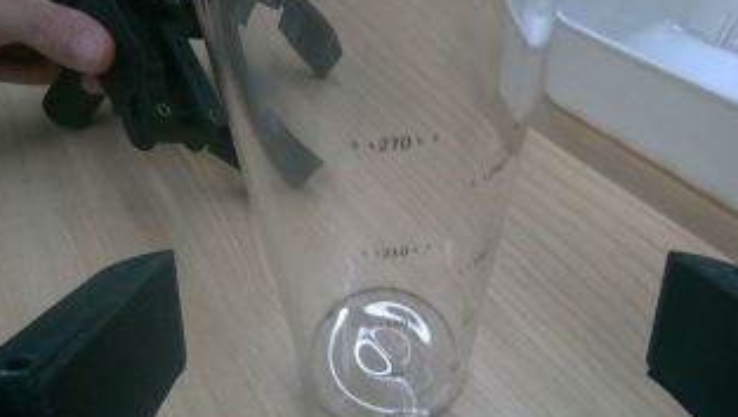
how far the surface at (15, 326) from the surface at (71, 12)
1: 6.5 centimeters
2: 12.0 centimeters
Answer: 2
What is the depth value of the surface at (569, 95)?
1: 25.5 centimeters
2: 9.3 centimeters
3: 13.0 centimeters
4: 18.2 centimeters
Answer: 1
Is the surface at (163, 217) nearer than 16 centimeters to the camera or not?
1: Yes
2: No
Answer: 2
What is the distance between the camera and the surface at (107, 50)?
1: 19.0 centimeters
2: 11.4 centimeters
Answer: 1
How far from the camera would you say the surface at (15, 326) is?
1: 19.2 centimeters
2: 10.5 centimeters
3: 5.7 centimeters
4: 3.1 centimeters
Answer: 1
